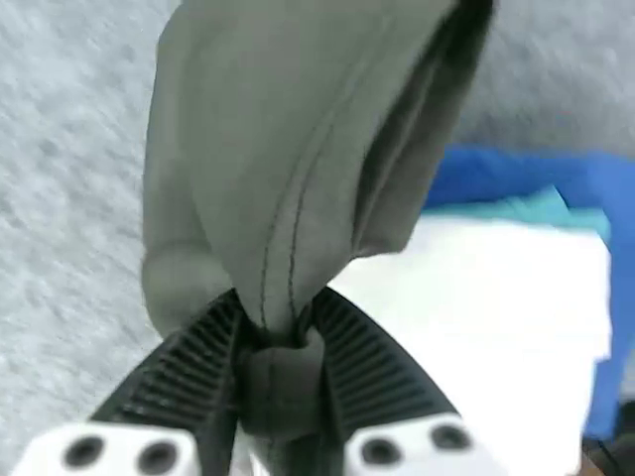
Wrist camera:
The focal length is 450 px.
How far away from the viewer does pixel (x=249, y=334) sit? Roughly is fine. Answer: 11 centimetres
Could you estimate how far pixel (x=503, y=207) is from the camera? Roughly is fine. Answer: 24 centimetres
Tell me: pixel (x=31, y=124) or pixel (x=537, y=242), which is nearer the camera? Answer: pixel (x=537, y=242)
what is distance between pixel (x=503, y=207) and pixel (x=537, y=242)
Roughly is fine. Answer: 3 centimetres
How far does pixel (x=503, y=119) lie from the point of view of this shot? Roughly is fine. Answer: 24 centimetres
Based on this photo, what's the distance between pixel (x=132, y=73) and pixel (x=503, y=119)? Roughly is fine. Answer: 20 centimetres
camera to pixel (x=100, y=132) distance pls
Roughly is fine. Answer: 25 centimetres
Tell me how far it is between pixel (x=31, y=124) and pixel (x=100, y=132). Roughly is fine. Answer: 4 centimetres
